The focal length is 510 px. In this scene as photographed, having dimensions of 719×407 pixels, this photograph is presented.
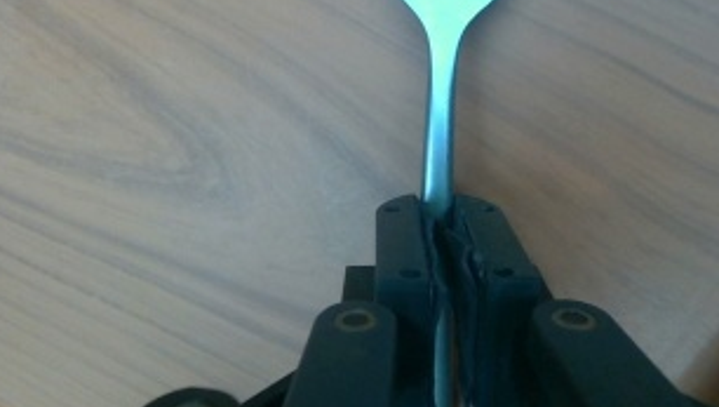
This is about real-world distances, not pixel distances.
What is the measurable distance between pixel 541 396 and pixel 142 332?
0.114m

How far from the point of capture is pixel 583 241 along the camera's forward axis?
0.106 metres

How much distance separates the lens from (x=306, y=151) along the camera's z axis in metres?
0.120

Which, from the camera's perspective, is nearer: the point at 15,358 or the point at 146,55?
the point at 146,55

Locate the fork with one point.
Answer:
(447,67)

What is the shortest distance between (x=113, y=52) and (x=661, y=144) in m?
0.126

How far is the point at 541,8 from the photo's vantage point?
3.91 inches

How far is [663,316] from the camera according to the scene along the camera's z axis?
10.5cm

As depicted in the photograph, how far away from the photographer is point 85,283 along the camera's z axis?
0.145m

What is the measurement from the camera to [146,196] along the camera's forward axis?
5.27 inches

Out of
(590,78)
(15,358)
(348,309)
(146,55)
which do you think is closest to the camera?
(348,309)

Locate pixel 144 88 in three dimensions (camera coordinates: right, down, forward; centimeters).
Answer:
(-5.2, -2.8, 12.7)

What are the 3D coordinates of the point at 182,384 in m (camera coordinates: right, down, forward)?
(-0.049, 0.050, 0.144)

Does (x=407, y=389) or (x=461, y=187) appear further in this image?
(x=461, y=187)

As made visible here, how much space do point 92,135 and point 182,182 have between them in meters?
0.027

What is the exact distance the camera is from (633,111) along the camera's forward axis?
0.323ft

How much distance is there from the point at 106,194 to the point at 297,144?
0.055 m

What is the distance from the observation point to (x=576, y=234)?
0.350 feet
